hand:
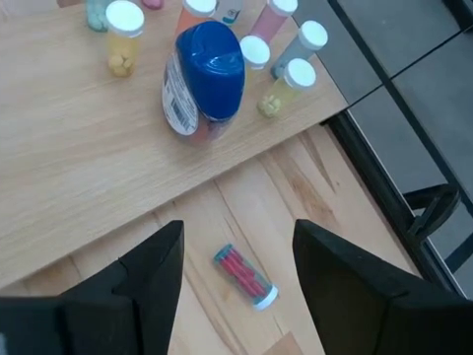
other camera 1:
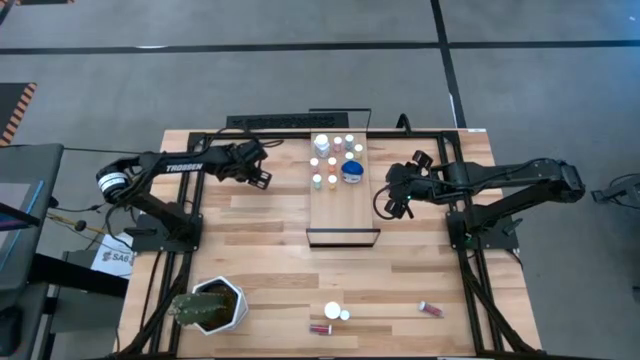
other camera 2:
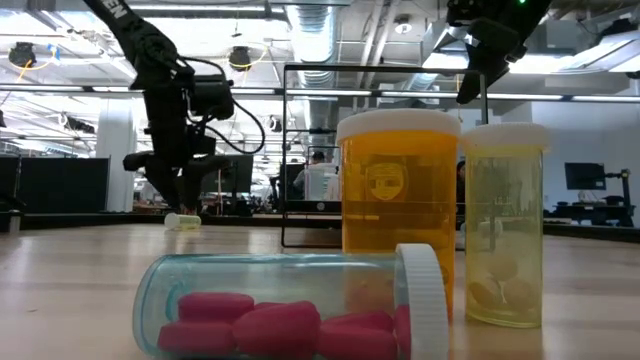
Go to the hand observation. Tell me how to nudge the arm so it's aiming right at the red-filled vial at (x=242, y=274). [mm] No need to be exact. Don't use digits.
nineteen millimetres to the right, one hundred thirty-one millimetres down
